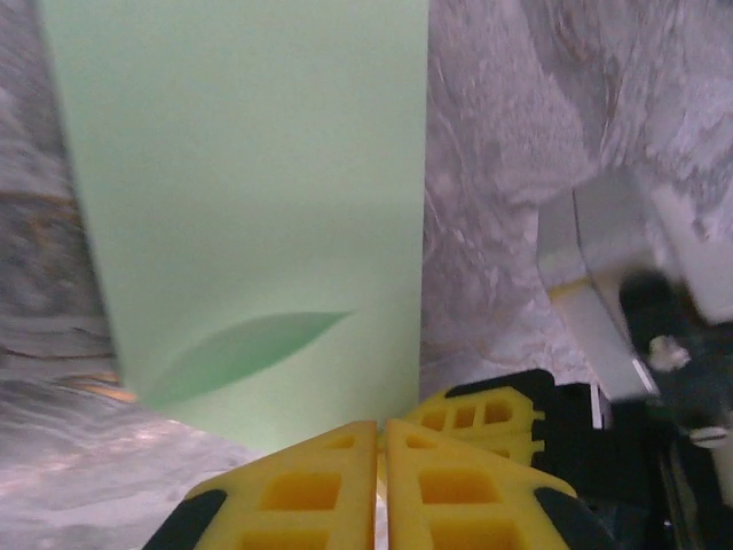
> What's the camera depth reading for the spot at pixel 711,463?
Approx. 10.9cm
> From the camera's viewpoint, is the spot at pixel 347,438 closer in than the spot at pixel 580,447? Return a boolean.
True
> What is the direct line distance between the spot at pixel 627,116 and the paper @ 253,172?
Approx. 22.1cm
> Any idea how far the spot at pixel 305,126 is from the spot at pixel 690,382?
Approx. 10.7cm
